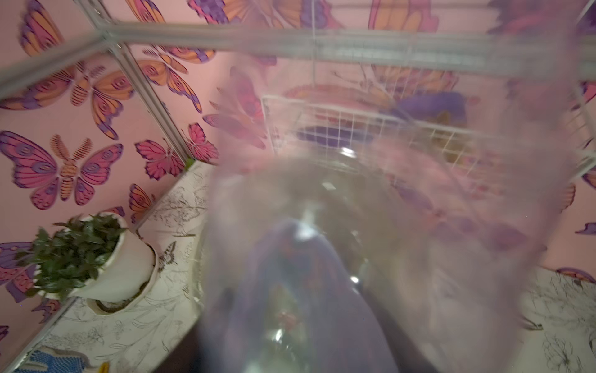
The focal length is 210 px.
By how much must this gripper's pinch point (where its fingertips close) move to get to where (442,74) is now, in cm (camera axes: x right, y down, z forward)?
(21.1, -19.3, 20.0)

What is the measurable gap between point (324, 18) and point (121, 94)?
0.563 m

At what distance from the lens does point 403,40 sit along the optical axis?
0.267 meters

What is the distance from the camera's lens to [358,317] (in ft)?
0.245

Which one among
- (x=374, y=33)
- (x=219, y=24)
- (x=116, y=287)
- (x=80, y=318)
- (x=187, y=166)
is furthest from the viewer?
(x=187, y=166)

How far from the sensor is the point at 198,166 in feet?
2.420

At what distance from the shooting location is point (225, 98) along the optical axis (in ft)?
1.671

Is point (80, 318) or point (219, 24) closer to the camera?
point (219, 24)

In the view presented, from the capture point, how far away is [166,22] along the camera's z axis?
423mm

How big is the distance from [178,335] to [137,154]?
0.482 m

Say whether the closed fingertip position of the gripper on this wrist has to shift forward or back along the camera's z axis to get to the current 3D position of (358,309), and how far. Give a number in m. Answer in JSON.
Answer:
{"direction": "back", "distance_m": 0.017}

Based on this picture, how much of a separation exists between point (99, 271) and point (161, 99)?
0.445 m

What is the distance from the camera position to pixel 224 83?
1.573 ft

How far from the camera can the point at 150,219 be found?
627 millimetres

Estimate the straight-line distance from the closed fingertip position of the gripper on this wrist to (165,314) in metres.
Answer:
0.525

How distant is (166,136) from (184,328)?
0.538m

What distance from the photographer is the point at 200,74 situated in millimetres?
488

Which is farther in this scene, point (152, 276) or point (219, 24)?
point (152, 276)

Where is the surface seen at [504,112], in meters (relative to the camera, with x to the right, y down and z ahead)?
(0.303, -0.093, 0.300)

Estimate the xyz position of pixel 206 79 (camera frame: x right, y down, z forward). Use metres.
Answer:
(-0.203, -0.226, 0.494)

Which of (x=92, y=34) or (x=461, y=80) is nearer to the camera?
(x=461, y=80)

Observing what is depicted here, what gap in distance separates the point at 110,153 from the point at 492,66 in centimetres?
80.0

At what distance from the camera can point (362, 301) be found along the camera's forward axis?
0.083m

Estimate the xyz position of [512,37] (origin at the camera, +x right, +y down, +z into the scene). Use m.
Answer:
(0.250, -0.153, 0.237)

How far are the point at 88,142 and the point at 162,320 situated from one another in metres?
0.441

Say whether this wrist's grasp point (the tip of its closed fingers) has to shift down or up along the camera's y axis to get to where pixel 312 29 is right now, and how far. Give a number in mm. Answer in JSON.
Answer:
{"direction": "up", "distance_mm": 270}

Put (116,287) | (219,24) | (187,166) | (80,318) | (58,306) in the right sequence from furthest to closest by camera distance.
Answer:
(187,166)
(58,306)
(80,318)
(116,287)
(219,24)
